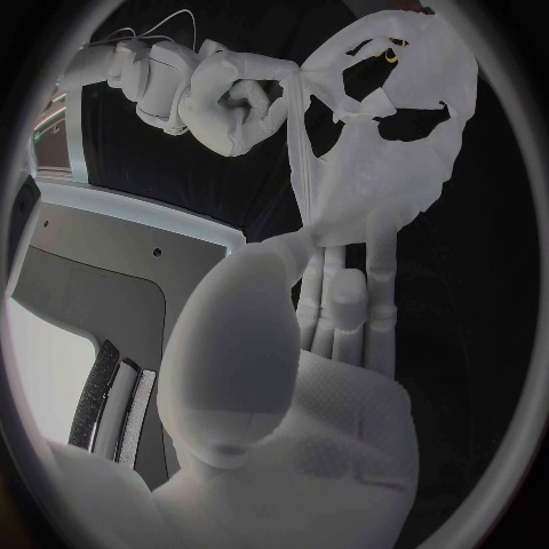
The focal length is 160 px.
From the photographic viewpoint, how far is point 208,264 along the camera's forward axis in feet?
4.017

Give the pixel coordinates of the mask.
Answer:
(383,150)
